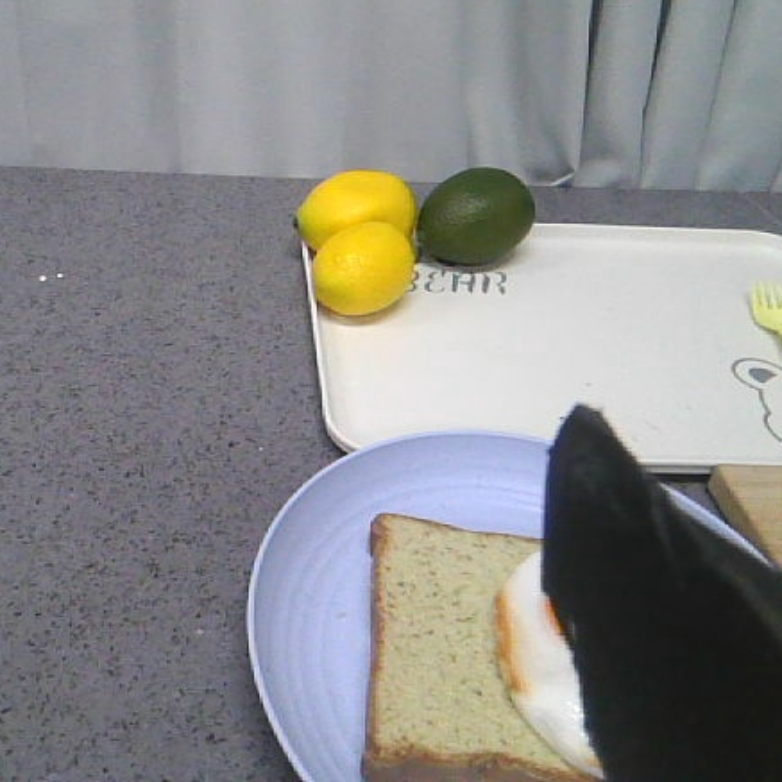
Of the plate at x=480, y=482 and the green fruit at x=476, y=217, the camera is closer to the plate.
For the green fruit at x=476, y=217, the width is 0.08 meters.
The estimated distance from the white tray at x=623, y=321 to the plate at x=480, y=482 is 0.22 meters.
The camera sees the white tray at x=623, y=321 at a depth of 0.58 meters.
